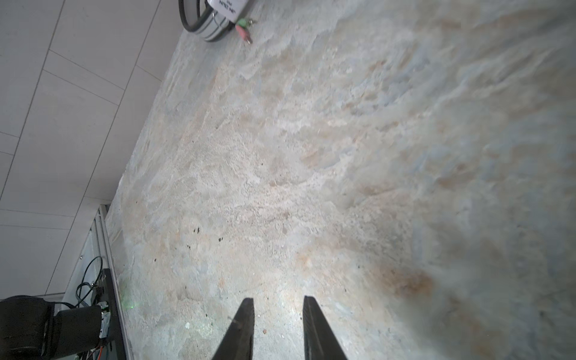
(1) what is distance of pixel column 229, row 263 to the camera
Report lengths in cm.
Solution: 21.4 centimetres
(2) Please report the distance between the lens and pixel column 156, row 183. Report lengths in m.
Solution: 0.365 metres
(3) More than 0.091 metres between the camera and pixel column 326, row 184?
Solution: yes
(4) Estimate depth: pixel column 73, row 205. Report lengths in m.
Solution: 0.509 metres
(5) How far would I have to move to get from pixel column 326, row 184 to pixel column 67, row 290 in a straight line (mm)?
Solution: 805 millimetres
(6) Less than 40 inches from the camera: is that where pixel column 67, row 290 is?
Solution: yes
